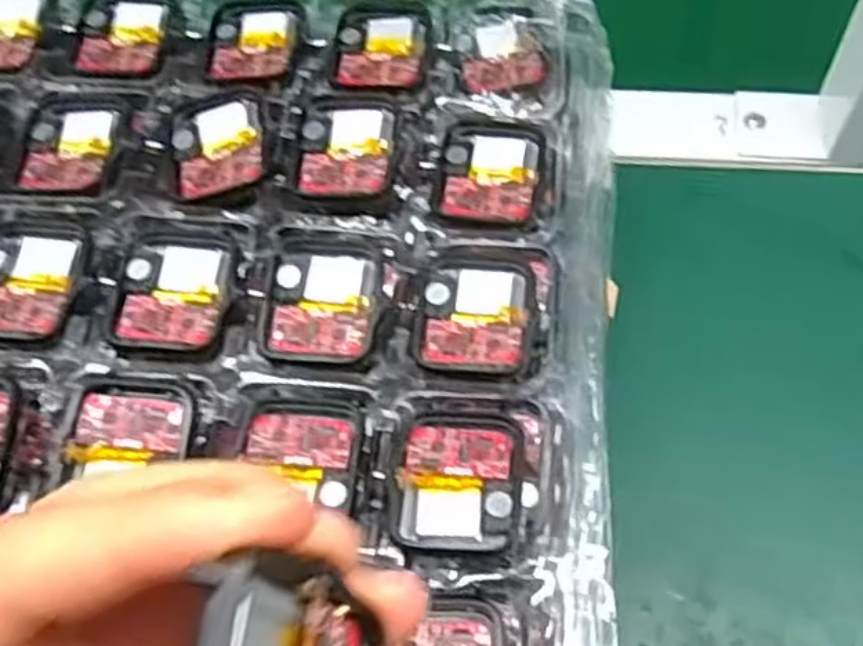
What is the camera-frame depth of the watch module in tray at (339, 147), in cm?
31.4
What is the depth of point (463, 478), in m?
0.26
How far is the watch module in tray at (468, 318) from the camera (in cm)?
28.9
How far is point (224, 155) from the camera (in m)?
0.31
